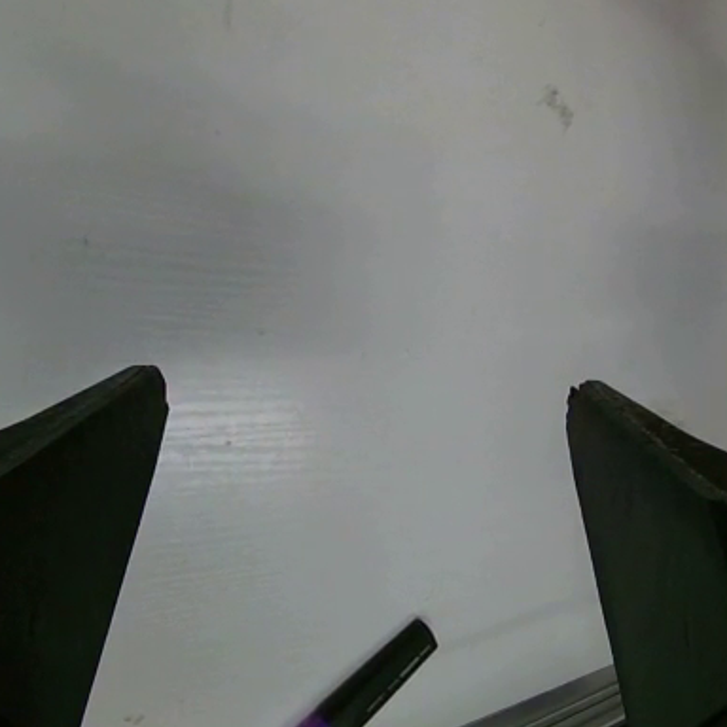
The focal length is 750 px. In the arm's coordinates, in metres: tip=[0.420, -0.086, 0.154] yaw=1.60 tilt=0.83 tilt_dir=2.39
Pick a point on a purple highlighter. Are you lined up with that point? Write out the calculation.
Purple highlighter: at (381, 676)
Where the gripper would land if it went straight down: (126, 248)
Gap right in the picture ≈ 0.108 m
Gap up in the picture ≈ -0.251 m
Picture right, in the arm's axes = (cos(yaw), sin(yaw)) = (cos(1.60), sin(1.60)) = (-0.029, 1.000)
Picture up, in the arm's axes = (-sin(yaw), cos(yaw)) = (-1.000, -0.029)
Move = gap right · picture right + gap up · picture up = 0.108 · (-0.029, 1.000) + (-0.251) · (-1.000, -0.029) = (0.248, 0.115) m
Target = tip + move = (0.420, -0.086) + (0.248, 0.115) = (0.668, 0.029) m
Length of the move = √(0.248² + 0.115²) = 0.273 m
Lined up (within 0.02 m)? 0.273 ≥ 0.02, so no
